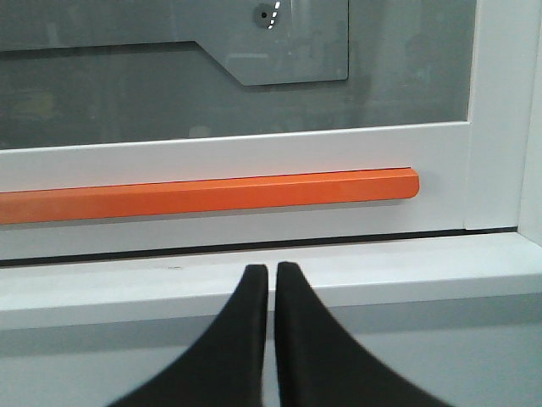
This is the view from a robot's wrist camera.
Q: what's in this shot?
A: A white-framed panel with a long orange bar across it, a grey window-like area above, a white ledge below, and two dark gripper fingers at the bottom edge.
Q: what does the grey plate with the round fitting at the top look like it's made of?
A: It looks like painted or bare metal sheet.
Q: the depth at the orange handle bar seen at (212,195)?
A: 36.7 cm.
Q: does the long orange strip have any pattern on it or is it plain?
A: It's plain solid orange with no pattern.
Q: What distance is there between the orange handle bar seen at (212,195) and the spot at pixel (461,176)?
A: 23.3 cm.
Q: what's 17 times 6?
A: 17 times 6 is 102.
